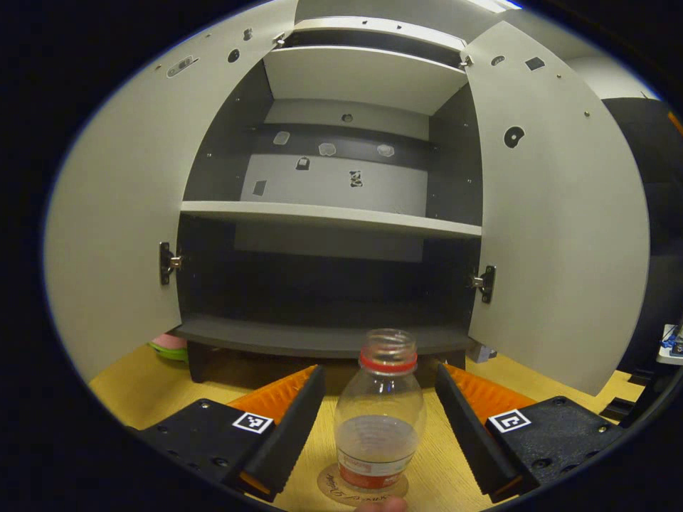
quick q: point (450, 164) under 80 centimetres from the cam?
yes
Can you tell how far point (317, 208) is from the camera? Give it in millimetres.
Maybe 278 millimetres.
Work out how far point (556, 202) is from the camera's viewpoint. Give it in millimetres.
156 millimetres from the camera.
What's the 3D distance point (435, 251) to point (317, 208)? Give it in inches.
12 inches or so.
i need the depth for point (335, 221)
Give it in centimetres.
That's 32 centimetres.
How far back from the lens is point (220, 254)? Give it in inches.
Roughly 18 inches from the viewpoint.
